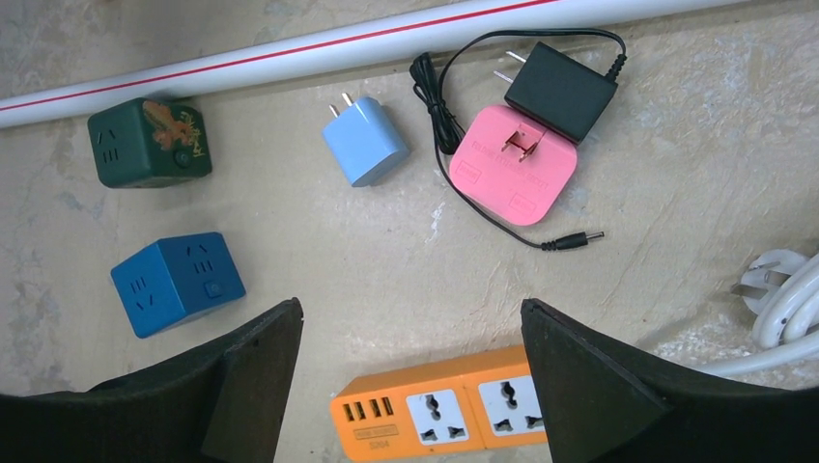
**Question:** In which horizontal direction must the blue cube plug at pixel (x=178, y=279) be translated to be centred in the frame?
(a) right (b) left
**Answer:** a

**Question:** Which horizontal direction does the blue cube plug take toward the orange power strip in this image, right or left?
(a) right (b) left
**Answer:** a

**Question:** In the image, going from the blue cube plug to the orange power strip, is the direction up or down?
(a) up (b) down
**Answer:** b

